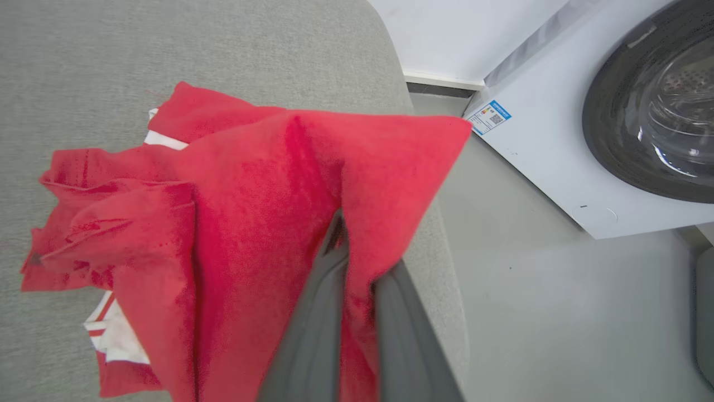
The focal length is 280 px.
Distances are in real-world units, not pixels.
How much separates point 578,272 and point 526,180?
322mm

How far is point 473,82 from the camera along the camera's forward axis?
0.78 meters

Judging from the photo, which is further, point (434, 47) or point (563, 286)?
point (563, 286)

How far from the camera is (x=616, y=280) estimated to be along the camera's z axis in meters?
0.85

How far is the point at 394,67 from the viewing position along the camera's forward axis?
1.051ft

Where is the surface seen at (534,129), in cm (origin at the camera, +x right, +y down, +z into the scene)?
(47.7, -17.8, 71.9)

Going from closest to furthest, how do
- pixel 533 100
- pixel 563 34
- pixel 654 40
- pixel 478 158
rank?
pixel 654 40 → pixel 563 34 → pixel 533 100 → pixel 478 158

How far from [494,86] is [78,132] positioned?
0.82 m

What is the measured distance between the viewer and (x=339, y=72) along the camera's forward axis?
0.885 ft

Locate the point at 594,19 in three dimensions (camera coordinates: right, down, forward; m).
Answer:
(0.451, -0.332, 0.488)

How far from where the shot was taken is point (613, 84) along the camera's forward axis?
1.749 feet

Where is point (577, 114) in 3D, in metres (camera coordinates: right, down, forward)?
(0.530, -0.193, 0.636)

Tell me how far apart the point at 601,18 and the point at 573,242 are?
660 millimetres

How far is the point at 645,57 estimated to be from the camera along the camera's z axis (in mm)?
473

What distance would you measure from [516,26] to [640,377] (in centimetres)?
105.5

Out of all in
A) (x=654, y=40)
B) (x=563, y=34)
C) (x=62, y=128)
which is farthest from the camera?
(x=563, y=34)

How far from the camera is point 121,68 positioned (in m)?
0.19

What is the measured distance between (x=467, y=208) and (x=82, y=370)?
2.504ft

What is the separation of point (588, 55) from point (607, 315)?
0.77 m

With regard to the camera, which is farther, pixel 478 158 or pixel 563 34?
pixel 478 158

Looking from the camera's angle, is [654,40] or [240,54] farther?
[654,40]

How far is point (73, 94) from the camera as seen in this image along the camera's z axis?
17.0 cm

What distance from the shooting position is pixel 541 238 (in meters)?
0.82
